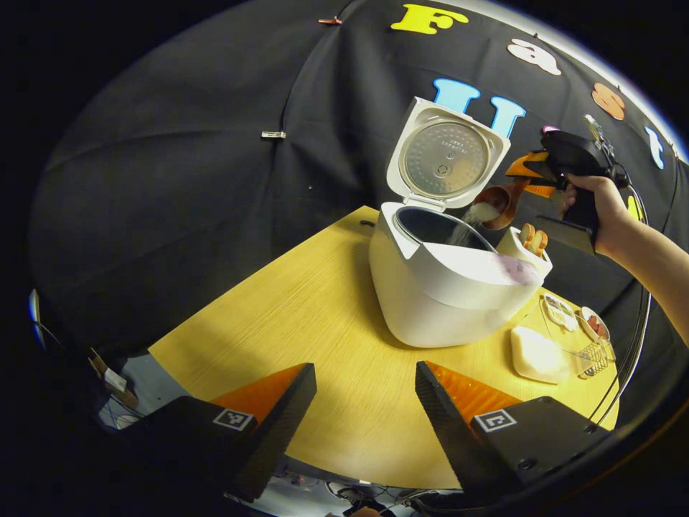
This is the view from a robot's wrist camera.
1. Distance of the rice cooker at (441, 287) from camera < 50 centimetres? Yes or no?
Yes.
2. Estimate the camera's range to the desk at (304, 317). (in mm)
About 358 millimetres.
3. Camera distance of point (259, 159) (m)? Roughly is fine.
About 0.72 metres.
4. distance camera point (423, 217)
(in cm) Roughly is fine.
About 45 centimetres.
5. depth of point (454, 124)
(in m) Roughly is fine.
About 0.33 metres.
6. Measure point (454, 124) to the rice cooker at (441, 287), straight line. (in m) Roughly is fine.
About 0.36 metres.
